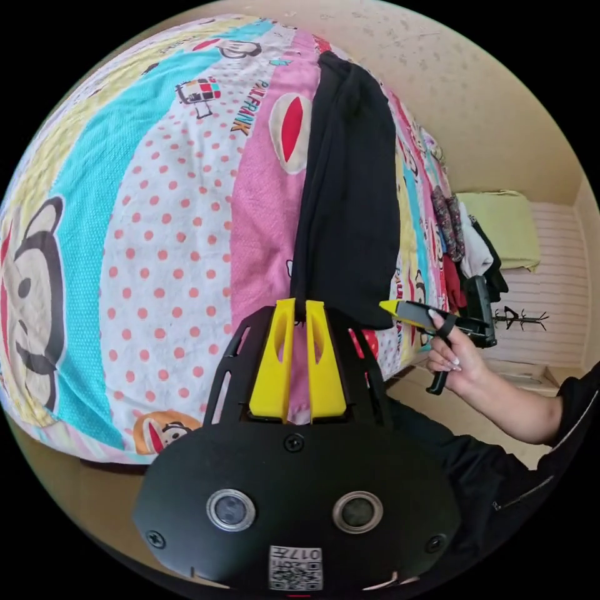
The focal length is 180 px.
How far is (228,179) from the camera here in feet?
0.419

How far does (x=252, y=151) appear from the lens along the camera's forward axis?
0.132 m

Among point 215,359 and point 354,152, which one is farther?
point 354,152

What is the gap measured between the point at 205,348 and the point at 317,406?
0.094 meters

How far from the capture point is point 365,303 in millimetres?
239

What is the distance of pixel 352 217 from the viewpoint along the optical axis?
8.84 inches

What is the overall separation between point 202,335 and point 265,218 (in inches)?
4.76

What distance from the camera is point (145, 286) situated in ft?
0.311

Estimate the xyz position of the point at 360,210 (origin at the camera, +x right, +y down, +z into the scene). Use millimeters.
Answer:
(87, -145, 233)

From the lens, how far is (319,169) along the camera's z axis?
16.8cm

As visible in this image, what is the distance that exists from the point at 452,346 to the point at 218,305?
303mm

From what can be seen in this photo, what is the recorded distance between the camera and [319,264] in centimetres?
19.6

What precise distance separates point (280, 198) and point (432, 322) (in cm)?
25.0

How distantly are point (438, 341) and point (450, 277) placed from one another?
565 millimetres

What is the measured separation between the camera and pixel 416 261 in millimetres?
362

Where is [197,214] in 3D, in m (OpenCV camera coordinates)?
(-0.084, -0.074, 0.115)

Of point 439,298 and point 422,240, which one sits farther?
point 439,298

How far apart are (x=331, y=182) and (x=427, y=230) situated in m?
0.489

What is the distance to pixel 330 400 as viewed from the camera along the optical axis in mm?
65

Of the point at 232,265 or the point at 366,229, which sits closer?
the point at 232,265

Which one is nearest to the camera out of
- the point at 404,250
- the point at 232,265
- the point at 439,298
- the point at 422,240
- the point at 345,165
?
the point at 232,265

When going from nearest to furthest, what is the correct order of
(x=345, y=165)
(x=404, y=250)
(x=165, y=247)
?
(x=165, y=247), (x=345, y=165), (x=404, y=250)

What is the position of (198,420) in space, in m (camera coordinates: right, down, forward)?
(-0.079, 0.086, 0.103)
